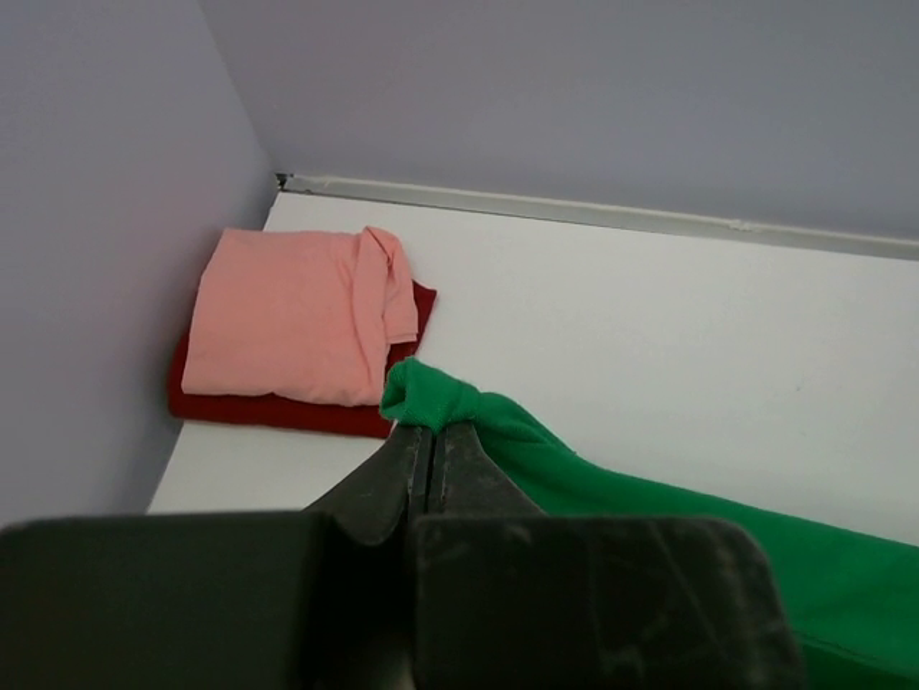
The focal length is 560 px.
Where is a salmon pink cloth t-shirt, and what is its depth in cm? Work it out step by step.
Location: (302, 312)
Edge pixels: (195, 304), (417, 321)
Apparent size = sqrt((417 - 195)^2 + (321 - 304)^2) = 223 px
Real size ≈ 23.3 cm
Distance from the camera = focal length * real size / apparent size = 560 * 23.3 / 223 = 58.5 cm
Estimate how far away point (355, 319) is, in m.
0.59
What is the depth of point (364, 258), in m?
0.63
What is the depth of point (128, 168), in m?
0.51
